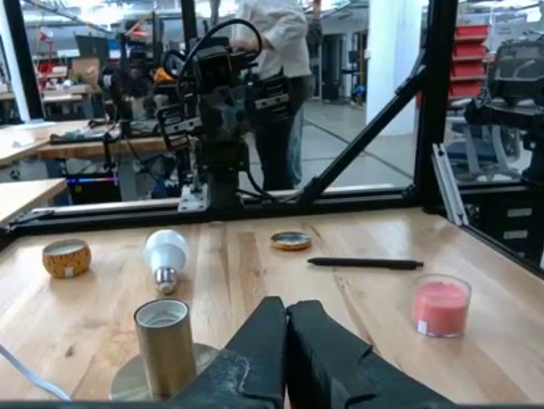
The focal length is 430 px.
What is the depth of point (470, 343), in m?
0.389
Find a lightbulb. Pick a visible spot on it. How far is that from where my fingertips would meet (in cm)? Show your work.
Where the fingertips would meet: at (288, 318), depth ≈ 11.0 cm
Lightbulb: at (167, 247), depth ≈ 52.5 cm
Forward = object depth − fingertip depth = 52.5 − 11.0 = 41.5 cm
Right of the fingertips ≈ -10.9 cm
Down from the fingertips ≈ -1.4 cm
Total distance = √(forward² + right² + down²) = √(41.5² + (-10.9)² + (-1.4)²) = 42.9 cm
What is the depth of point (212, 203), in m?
0.756
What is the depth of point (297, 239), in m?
0.637
